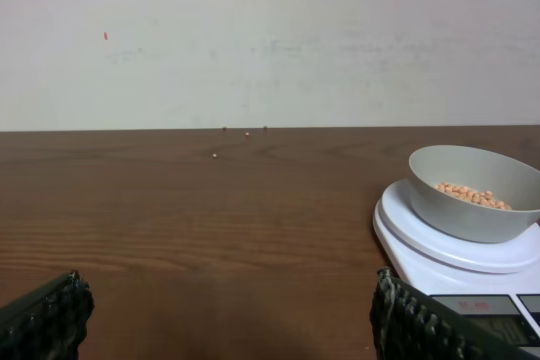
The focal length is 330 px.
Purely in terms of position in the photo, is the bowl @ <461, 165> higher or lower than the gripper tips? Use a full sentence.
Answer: The bowl @ <461, 165> is higher in the photo.
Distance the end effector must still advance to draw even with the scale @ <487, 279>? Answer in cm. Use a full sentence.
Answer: The gripper's remaining advance to be level with the scale @ <487, 279> is 13.6 centimeters.
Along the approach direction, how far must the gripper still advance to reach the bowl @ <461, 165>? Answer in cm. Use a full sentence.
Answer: The forward distance from the fingertips along the gripper's pointing direction to the bowl @ <461, 165> is 24.9 centimeters.
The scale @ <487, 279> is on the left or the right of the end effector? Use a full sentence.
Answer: The scale @ <487, 279> lies to the gripper's right.
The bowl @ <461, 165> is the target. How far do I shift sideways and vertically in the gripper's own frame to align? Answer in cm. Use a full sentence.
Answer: Aligning the claw with the bowl @ <461, 165> in the gripper frame takes 24.7 centimeters to the right and 6.6 centimeters down.
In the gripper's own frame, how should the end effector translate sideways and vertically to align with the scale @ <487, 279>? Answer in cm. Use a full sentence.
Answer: Aligning the claw with the scale @ <487, 279> in the gripper's own frame takes 21.4 centimeters to the right and 12.1 centimeters down.
